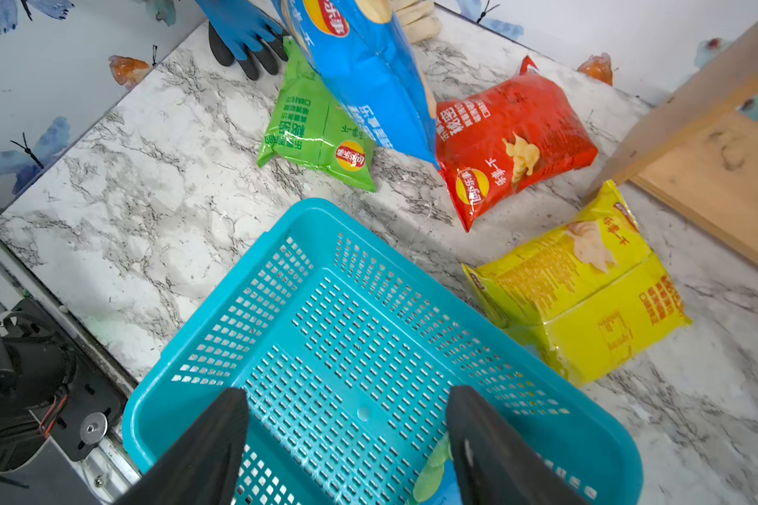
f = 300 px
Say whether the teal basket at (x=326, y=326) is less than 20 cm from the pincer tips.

no

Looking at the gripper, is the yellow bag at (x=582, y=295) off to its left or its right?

right

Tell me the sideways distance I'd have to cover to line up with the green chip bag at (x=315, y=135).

3.3 cm left

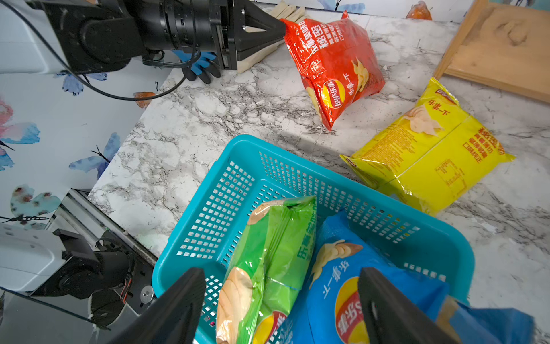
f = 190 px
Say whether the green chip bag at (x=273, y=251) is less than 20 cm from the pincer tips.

yes

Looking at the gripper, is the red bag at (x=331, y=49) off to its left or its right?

right

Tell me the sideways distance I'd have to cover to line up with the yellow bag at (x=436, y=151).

23.4 cm right

